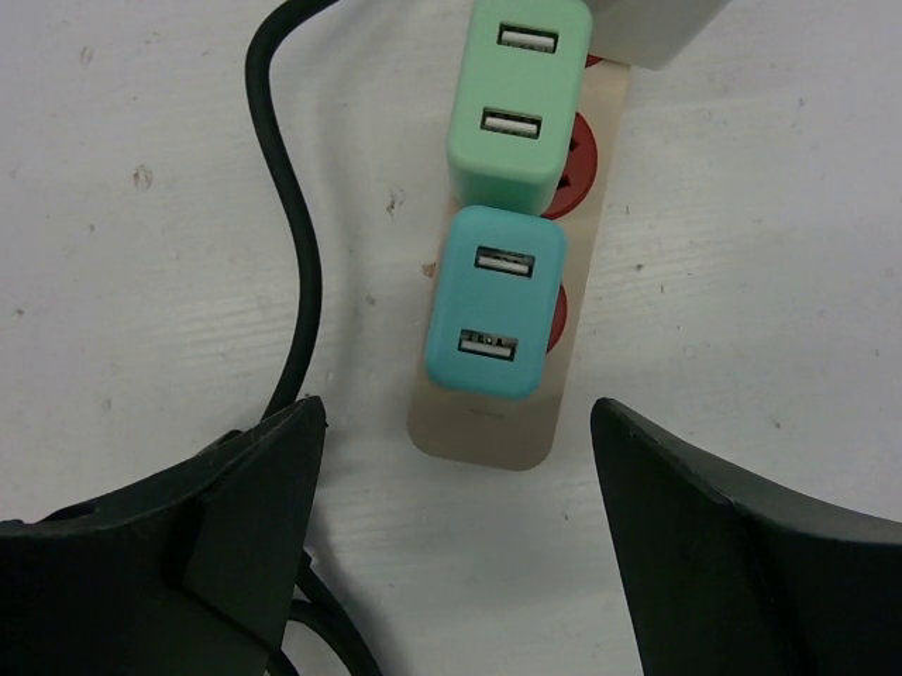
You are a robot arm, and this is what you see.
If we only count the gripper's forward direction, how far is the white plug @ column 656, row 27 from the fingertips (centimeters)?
8.1 cm.
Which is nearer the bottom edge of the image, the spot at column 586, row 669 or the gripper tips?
The spot at column 586, row 669.
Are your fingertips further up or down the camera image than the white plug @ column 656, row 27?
Down.
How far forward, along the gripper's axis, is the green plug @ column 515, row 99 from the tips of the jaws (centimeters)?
3.3 cm.
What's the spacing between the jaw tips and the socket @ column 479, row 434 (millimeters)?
33 mm.
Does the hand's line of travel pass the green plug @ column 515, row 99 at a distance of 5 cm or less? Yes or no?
No.
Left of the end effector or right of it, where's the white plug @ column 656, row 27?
Right.
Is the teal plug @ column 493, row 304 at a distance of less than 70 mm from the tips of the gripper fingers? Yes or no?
Yes.
